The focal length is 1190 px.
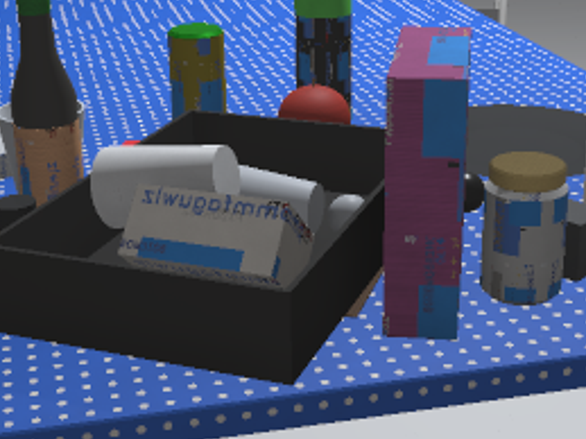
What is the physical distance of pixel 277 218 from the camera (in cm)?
92.1

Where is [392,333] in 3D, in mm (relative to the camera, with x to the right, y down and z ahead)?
(78, 89, 926)

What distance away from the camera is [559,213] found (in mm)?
948

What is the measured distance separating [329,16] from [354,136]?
25.3cm

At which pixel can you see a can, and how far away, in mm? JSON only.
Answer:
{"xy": [197, 69], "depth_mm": 1373}

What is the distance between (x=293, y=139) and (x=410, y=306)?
0.341 meters

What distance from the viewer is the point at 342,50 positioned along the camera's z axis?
1.407 m

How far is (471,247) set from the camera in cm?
108.7

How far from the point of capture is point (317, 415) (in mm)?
859

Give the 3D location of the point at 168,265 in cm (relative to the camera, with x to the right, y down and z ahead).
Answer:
(-10.0, 3.7, 94.9)

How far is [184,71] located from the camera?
1.377 meters

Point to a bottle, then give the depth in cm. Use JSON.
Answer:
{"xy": [44, 105], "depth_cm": 105.1}

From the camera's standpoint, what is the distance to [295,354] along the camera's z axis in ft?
2.808

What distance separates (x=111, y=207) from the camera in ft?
3.343
